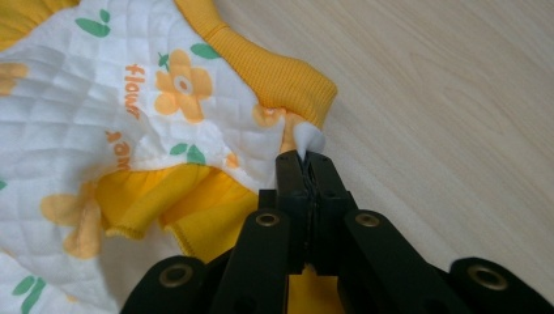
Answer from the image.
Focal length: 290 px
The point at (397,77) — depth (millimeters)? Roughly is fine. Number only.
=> 151
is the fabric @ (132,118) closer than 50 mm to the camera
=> no
